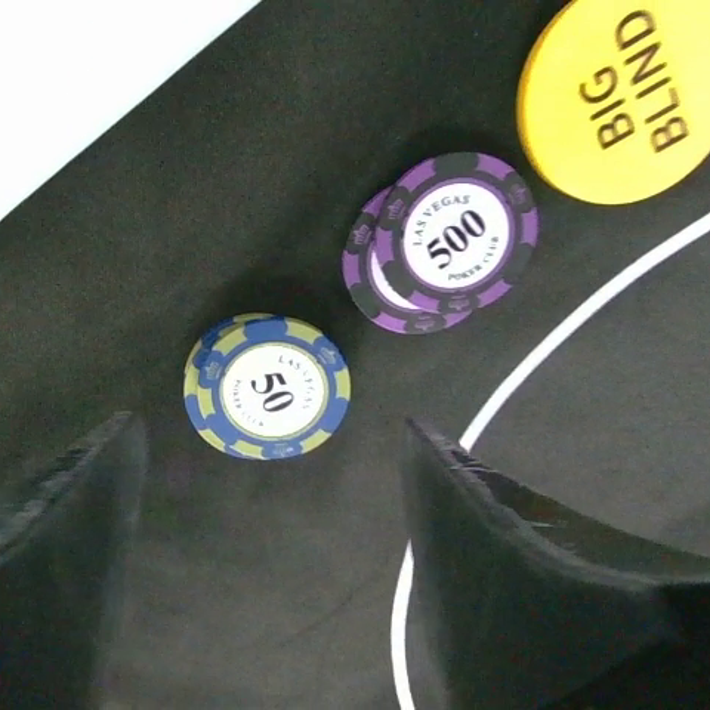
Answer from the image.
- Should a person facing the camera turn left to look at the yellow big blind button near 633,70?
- yes
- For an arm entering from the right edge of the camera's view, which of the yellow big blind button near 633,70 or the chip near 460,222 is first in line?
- the yellow big blind button
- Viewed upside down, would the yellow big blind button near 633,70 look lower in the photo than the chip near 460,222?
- yes
